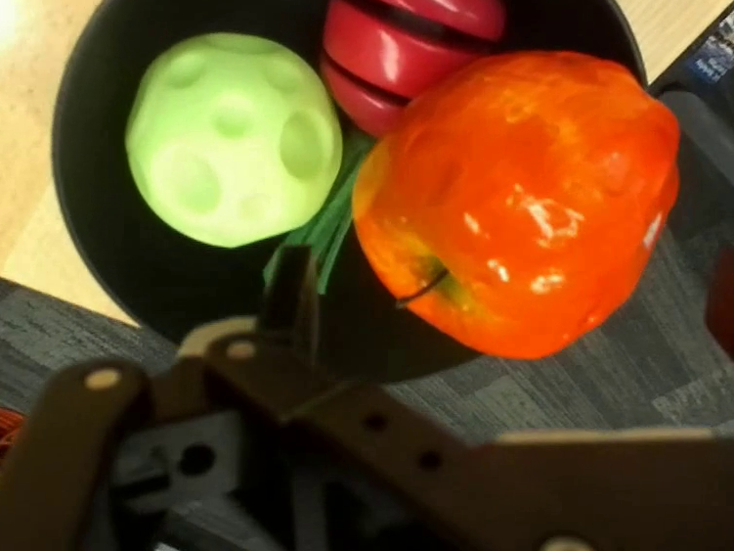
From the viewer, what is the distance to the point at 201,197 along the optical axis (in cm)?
23.6

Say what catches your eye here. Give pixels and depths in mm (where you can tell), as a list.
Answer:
- large orange-red apple (523, 200)
- pale green dimpled ball (235, 140): 230 mm

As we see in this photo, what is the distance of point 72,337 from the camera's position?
1.43 m

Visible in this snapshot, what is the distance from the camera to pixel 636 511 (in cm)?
8.0

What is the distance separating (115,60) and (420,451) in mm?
184

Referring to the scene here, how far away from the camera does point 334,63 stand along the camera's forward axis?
239 millimetres

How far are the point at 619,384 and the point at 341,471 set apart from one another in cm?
151.9

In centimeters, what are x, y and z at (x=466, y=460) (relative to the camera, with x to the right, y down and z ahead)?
(1.1, 2.0, 8.0)

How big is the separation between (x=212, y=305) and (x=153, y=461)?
0.584 feet

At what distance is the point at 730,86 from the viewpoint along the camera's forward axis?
1.07m

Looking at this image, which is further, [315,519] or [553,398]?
[553,398]

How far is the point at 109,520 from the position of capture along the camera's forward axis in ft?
0.29

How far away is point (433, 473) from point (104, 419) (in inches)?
1.75

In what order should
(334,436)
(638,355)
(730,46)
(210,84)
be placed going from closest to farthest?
(334,436), (210,84), (730,46), (638,355)

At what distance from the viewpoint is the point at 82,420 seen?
95 mm

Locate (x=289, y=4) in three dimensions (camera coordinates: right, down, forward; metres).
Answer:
(-0.027, -0.094, 0.247)

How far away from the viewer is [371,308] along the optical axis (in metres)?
0.29

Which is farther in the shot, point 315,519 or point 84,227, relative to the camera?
point 84,227
